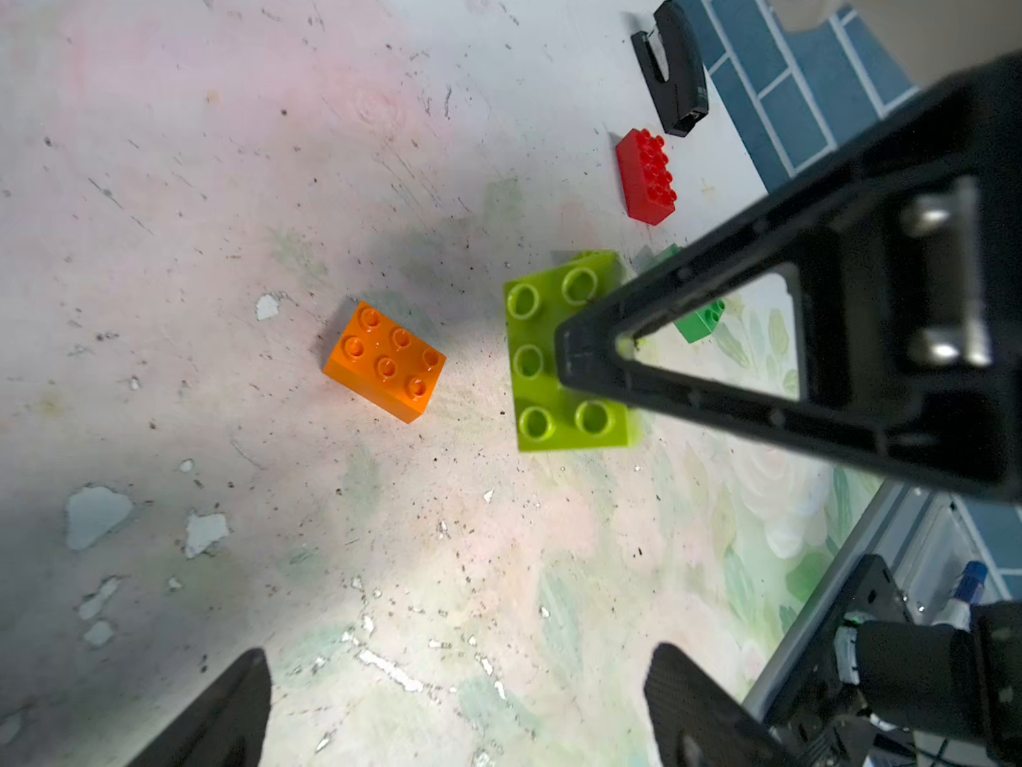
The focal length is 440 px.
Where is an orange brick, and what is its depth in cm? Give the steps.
Position in the image: (384, 363)
Opposite edges: (341, 336), (433, 390)
Size in the image = sqrt((433 - 341)^2 + (390 - 336)^2) = 107 px
True size: about 4.5 cm
Depth = focal length * true size / size in the image = 440 * 4.5 / 107 = 18.5 cm
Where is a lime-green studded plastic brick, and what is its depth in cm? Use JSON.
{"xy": [562, 418], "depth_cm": 11.4}
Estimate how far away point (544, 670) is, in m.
0.214
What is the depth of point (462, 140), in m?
0.280
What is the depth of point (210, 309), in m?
0.188
